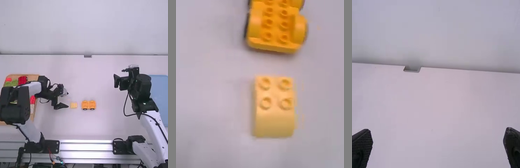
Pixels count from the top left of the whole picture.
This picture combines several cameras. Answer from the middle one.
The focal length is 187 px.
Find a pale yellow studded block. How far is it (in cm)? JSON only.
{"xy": [274, 107], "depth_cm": 14.3}
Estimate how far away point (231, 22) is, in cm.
20.4
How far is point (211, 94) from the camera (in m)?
0.164
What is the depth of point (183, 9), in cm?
20.2
